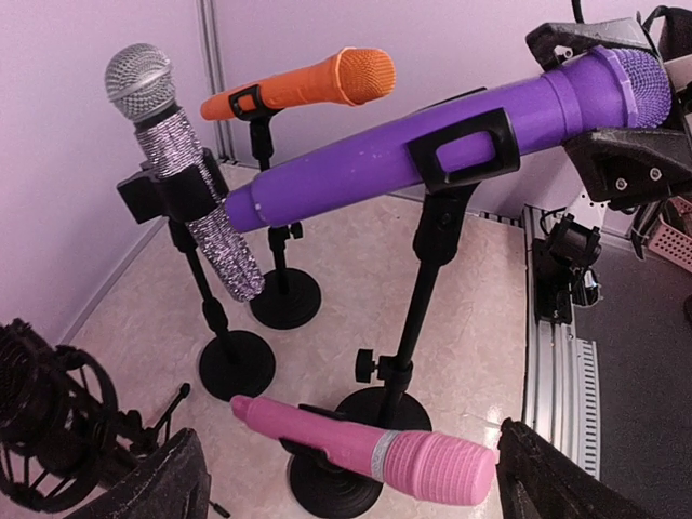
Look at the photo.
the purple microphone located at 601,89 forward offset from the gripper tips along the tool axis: 8cm.
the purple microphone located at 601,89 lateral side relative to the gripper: Right.
